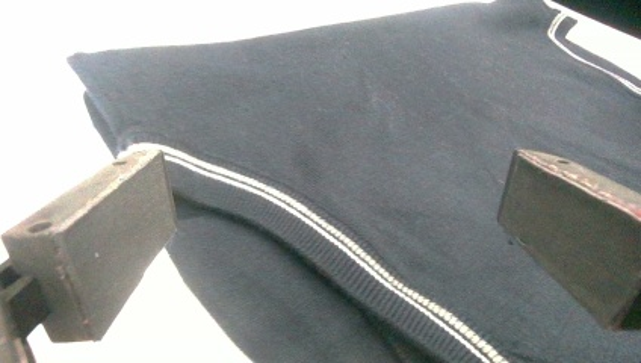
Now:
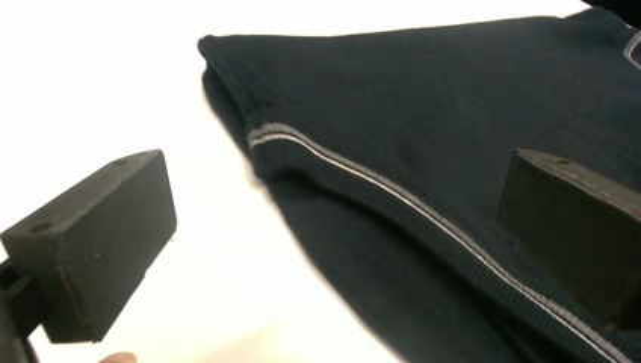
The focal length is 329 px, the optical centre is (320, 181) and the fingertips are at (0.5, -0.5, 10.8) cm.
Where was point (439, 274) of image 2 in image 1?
[320, 286]
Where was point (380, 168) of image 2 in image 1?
[268, 178]
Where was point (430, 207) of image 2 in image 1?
[316, 215]
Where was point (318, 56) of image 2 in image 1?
[210, 64]
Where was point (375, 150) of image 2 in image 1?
[268, 158]
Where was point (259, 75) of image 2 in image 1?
[129, 92]
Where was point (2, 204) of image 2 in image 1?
out of view
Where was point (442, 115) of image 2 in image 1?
[350, 113]
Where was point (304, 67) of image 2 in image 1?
[191, 77]
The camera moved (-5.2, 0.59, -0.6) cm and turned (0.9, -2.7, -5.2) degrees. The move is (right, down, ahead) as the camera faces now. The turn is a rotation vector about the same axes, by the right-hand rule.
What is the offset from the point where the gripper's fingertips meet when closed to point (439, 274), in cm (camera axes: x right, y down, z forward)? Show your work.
Match in image 1: (320, 286)
Lens distortion: small
With the camera's turn undone = (320, 286) rotated by (-0.9, 2.7, 5.2) degrees = (326, 292)
Shift in x = 326 - 439 = -113 px
Pixels from centre = 326 - 320 = 6 px
Depth = (focal length · move right - pixels from centre · move ahead) / shift = (329 · (-5.2) - 6 · (-0.6)) / (-113) = (-1710.8 - (-3.6)) / (-113) = -1707.2 / (-113) = 15.1 cm
Right of the camera = (x - centre x) · depth / focal length = (439 - 320) · 15.1 / 329 = 5.5 cm
Down from the camera = (y - centre y) · depth / focal length = (274 - 181) · 15.1 / 329 = 4.3 cm
From the fingertips = (right, down, depth) - fingertips = (5.5, 4.3, 15.1) - (0.5, -0.5, 10.8) = (5.0, 4.8, 4.3) cm
Would the fingertips close on that exact spot? no
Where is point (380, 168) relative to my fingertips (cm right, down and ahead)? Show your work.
Match in image 1: (268, 178)
Lens distortion: small
With the camera's turn undone = (268, 178) rotated by (-0.9, 2.7, 5.2) degrees = (284, 179)
Shift in x = 284 - 380 = -96 px
Pixels from centre = 284 - 320 = -36 px
Depth = (focal length · move right - pixels from centre · move ahead) / shift = (329 · (-5.2) - (-36) · (-0.6)) / (-96) = (-1710.8 - 21.6) / (-96) = -1732.4 / (-96) = 18.0 cm
Right of the camera = (x - centre x) · depth / focal length = (380 - 320) · 18.0 / 329 = 3.3 cm
Down from the camera = (y - centre y) · depth / focal length = (168 - 181) · 18.0 / 329 = -0.7 cm
From the fingertips = (right, down, depth) - fingertips = (3.3, -0.7, 18.0) - (0.5, -0.5, 10.8) = (2.8, -0.2, 7.2) cm
Would the fingertips close on that exact spot? no
